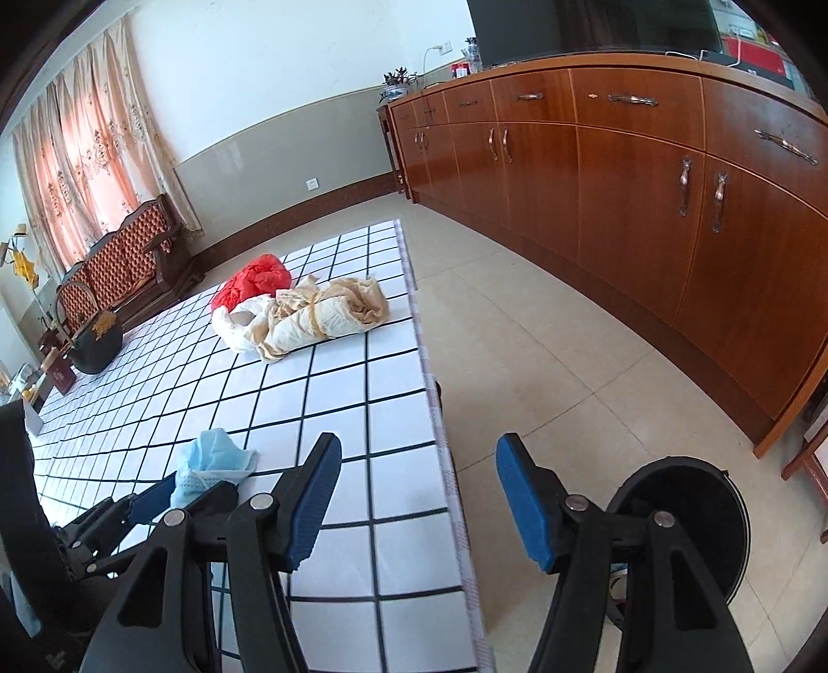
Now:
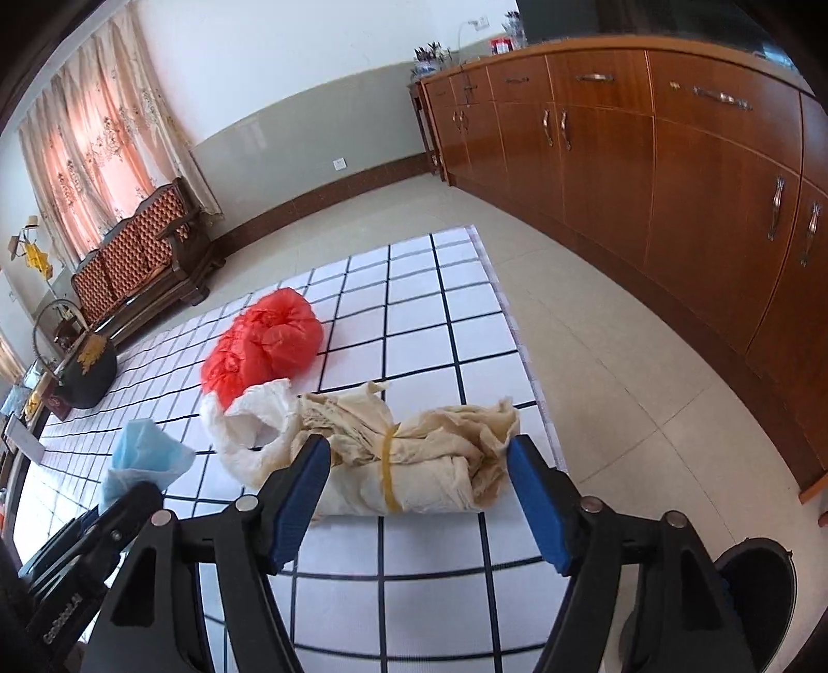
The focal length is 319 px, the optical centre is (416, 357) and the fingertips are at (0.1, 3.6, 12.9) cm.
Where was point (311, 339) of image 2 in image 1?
[284, 280]
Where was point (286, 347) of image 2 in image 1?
[270, 282]
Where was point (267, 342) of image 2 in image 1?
[258, 280]
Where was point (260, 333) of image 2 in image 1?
[253, 276]
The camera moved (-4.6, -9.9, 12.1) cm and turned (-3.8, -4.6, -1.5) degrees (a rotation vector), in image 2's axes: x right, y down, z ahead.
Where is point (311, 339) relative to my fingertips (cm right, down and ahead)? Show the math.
Match in image 1: (284, 280)
Lens distortion: too large to triangulate
Depth by eye: about 21.1 cm
Right of the camera: about -7.2 cm
Down from the camera: about -1.2 cm
From the fingertips = (right, down, depth) - fingertips = (-7.2, -1.2, 21.1) - (0.1, 3.6, 12.9) = (-7.3, -4.8, 8.2) cm
Between the fingers? no
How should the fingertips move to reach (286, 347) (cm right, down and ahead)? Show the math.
Match in image 1: (270, 282)
Lens distortion: too large to triangulate
Depth by eye: about 20.0 cm
Right of the camera: about -8.6 cm
Down from the camera: about -0.7 cm
From the fingertips = (right, down, depth) - fingertips = (-8.6, -0.7, 20.0) - (0.1, 3.6, 12.9) = (-8.7, -4.3, 7.1) cm
Between the fingers? no
